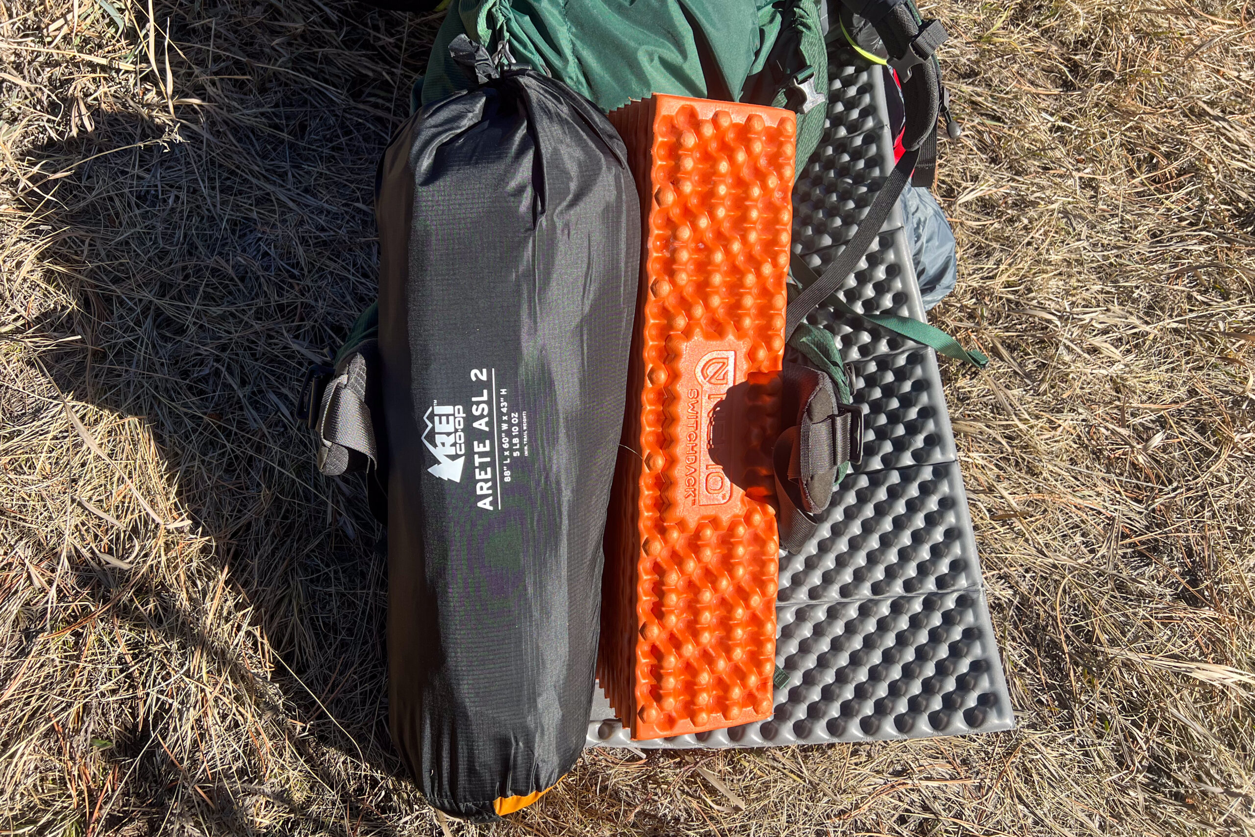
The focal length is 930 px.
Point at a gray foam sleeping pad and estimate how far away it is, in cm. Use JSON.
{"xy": [884, 514], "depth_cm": 84.0}
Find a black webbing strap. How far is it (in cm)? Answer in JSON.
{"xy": [852, 249], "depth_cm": 81.4}
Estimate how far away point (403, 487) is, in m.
0.67
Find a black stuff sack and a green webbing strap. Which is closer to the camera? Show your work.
Black stuff sack: at (501, 425), depth ≈ 65.5 cm
Green webbing strap: at (900, 324), depth ≈ 83.2 cm
Compare the depths: 65.5 < 83.2
Answer: black stuff sack
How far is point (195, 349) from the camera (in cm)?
89.3
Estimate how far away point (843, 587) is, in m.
0.83
